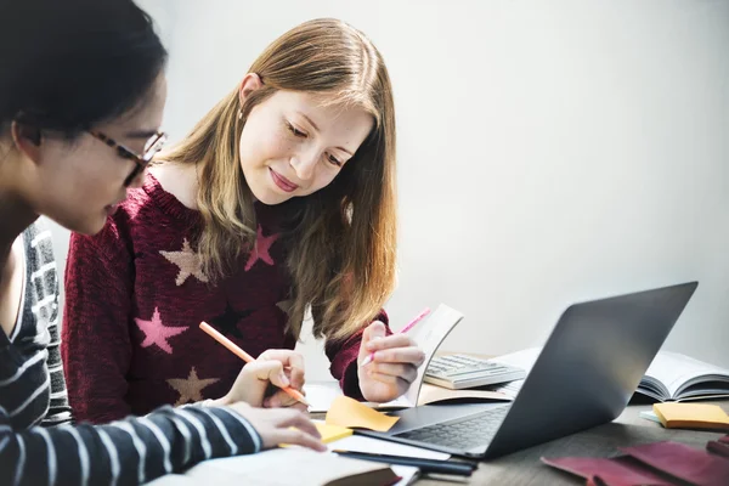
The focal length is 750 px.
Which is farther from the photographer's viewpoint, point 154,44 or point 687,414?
point 687,414

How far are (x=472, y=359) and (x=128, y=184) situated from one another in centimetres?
69

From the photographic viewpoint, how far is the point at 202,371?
121cm

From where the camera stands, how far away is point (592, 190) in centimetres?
192

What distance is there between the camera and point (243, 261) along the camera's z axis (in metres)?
1.27

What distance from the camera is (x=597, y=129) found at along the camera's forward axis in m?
1.90

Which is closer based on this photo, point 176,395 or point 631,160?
point 176,395

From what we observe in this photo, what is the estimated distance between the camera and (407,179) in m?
2.00

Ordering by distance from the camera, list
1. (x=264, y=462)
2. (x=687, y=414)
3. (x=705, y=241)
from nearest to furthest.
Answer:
(x=264, y=462)
(x=687, y=414)
(x=705, y=241)

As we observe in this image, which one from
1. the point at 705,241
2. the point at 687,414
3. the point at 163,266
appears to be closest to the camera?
the point at 687,414

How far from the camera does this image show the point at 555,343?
2.32 feet

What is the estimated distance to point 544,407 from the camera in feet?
2.52

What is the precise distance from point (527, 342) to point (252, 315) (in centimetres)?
96

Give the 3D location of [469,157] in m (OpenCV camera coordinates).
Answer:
(0.27, -0.22, 1.96)

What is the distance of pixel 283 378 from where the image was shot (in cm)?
87

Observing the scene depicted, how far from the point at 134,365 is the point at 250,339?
0.19 m

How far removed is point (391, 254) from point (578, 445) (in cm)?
57

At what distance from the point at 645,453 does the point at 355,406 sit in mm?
345

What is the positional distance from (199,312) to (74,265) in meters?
0.21

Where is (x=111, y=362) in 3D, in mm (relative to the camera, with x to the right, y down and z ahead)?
(-361, 170, 1072)

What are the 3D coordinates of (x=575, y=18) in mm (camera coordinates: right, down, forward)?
(524, -557, 1871)

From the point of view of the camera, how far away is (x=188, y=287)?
3.91 ft

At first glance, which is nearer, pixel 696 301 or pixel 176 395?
pixel 176 395
